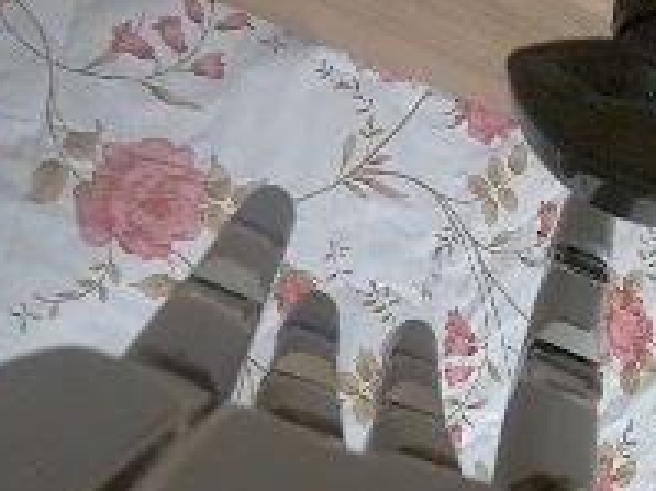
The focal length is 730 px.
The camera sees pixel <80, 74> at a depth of 21.9 inches.
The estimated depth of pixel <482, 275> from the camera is 22.8 inches.
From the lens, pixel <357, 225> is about 22.5 inches away.
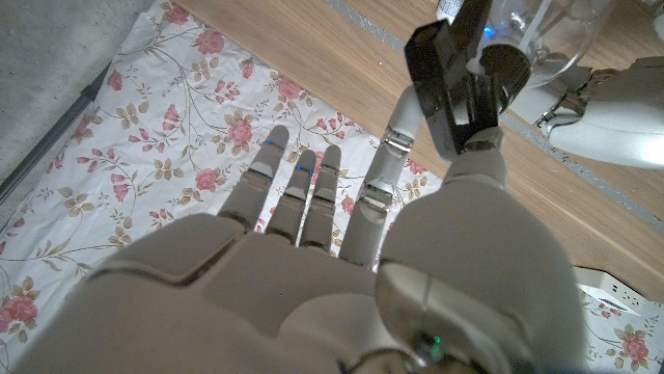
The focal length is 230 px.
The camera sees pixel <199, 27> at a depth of 21.2 inches.
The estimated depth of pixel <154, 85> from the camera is 20.2 inches.
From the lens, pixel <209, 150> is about 21.1 inches away.
